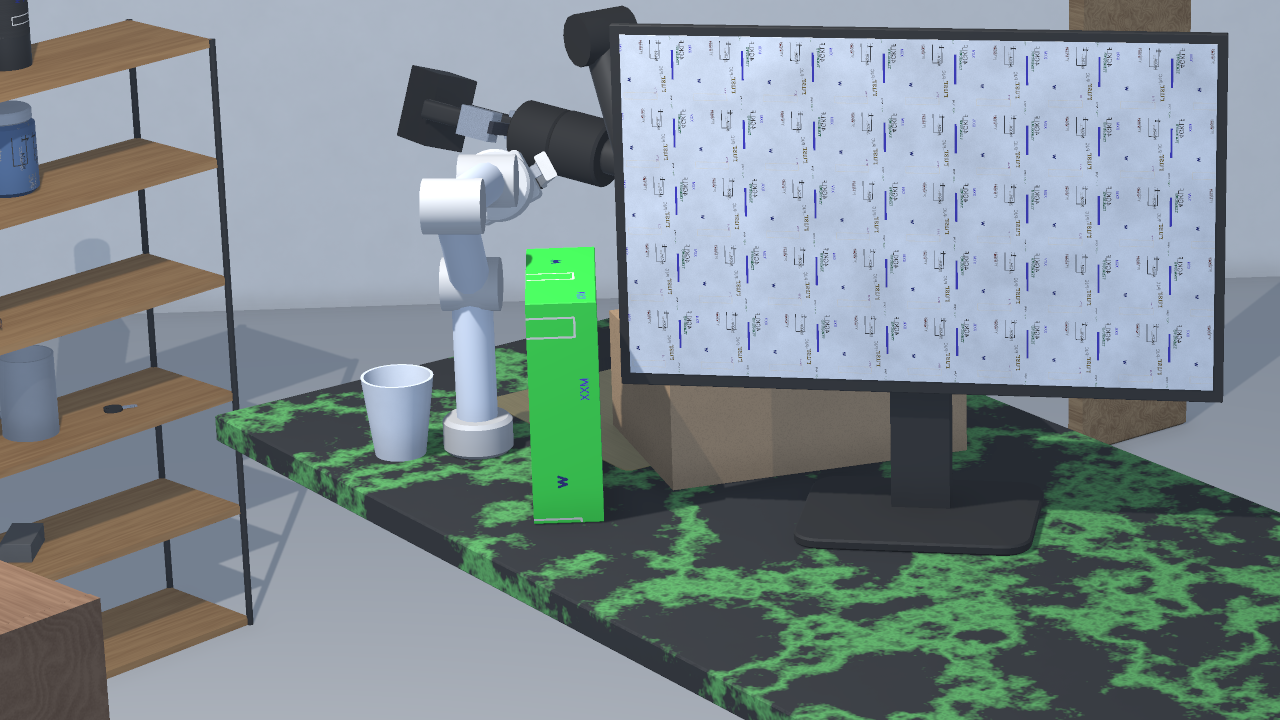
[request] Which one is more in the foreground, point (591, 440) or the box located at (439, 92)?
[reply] point (591, 440)
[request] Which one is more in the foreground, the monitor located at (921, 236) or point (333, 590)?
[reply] monitor located at (921, 236)
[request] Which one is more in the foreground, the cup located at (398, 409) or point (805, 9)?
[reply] cup located at (398, 409)
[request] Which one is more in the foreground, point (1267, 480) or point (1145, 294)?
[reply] point (1145, 294)
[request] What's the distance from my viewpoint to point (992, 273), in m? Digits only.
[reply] 3.80
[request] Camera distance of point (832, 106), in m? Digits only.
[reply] 3.78
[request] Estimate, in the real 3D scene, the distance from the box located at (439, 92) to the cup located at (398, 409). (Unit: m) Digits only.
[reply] 0.68
